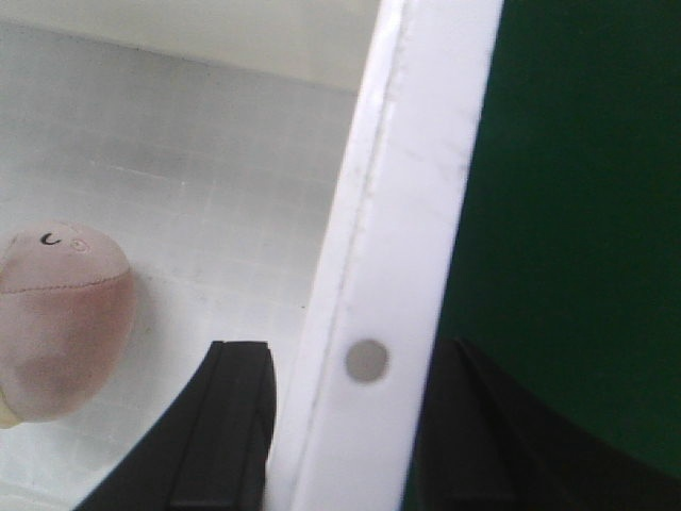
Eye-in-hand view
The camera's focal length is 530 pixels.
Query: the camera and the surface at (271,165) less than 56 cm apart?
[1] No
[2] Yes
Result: 2
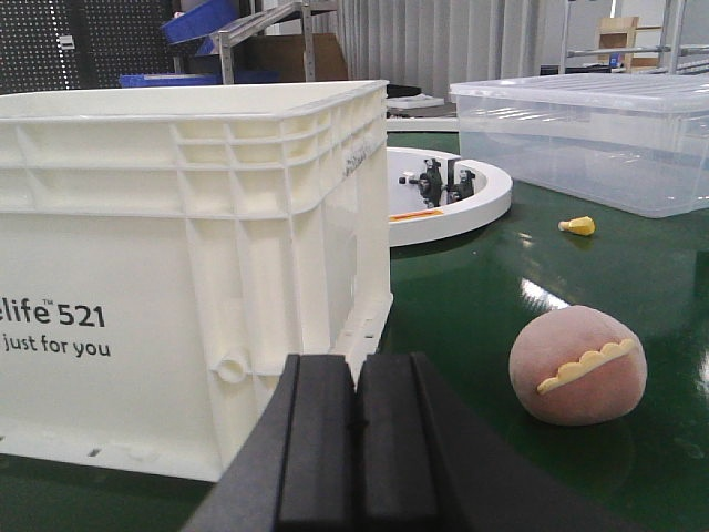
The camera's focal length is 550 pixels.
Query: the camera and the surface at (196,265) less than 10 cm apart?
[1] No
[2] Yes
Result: 1
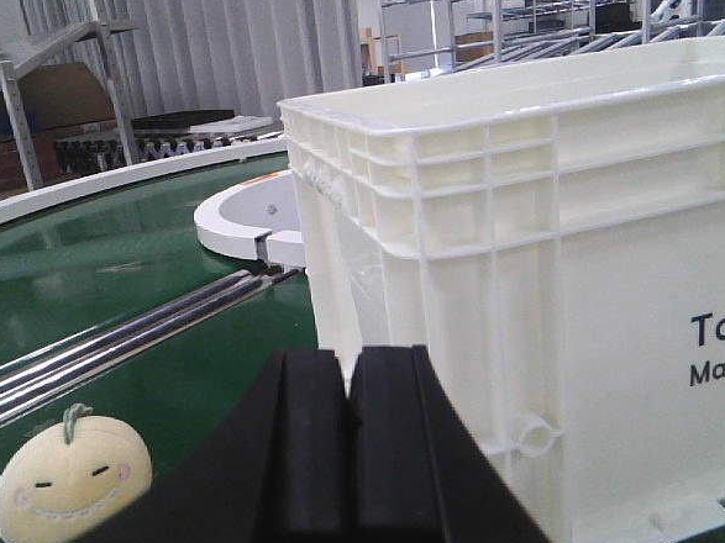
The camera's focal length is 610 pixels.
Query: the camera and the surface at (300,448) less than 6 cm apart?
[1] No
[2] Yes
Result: 1
